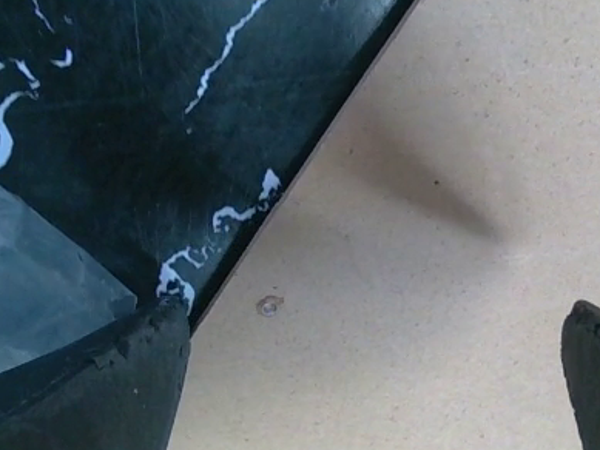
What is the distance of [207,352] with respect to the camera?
0.524ft

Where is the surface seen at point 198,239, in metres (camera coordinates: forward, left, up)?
(0.145, 0.021, -0.003)

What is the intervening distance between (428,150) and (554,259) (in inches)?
2.00

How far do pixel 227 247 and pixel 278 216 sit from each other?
0.51 inches

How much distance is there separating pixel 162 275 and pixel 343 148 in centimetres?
4.7

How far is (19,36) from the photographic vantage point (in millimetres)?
119

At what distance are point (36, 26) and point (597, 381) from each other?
0.386 ft

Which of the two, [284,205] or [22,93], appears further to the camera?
[284,205]

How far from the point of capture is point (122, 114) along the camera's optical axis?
129 millimetres

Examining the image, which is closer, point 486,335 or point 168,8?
point 168,8

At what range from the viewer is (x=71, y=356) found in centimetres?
10.8

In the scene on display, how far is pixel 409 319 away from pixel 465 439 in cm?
5.4

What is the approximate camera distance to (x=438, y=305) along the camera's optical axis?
0.549ft

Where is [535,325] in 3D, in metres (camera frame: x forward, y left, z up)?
(0.178, -0.065, -0.028)

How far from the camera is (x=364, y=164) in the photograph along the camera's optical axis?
14.4 centimetres

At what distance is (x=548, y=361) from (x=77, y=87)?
0.142 meters

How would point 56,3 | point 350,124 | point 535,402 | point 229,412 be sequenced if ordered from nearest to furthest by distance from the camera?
point 56,3 < point 350,124 < point 229,412 < point 535,402

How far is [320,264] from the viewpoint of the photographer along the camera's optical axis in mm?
155

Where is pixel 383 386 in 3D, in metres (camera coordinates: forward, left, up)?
(0.177, -0.023, -0.043)

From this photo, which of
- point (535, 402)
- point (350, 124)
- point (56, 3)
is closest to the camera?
point (56, 3)

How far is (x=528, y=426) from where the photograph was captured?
0.198 m

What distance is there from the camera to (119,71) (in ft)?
0.409

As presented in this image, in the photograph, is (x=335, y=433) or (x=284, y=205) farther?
(x=335, y=433)
